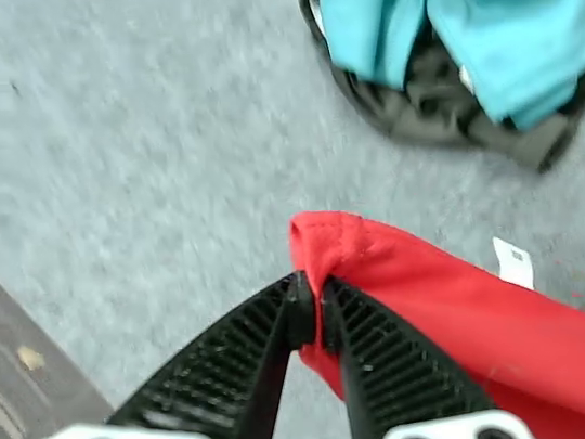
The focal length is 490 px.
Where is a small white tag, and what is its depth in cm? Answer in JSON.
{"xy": [515, 262], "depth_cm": 26.8}
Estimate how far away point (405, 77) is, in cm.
29.0
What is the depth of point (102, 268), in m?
0.323
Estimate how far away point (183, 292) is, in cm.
30.7
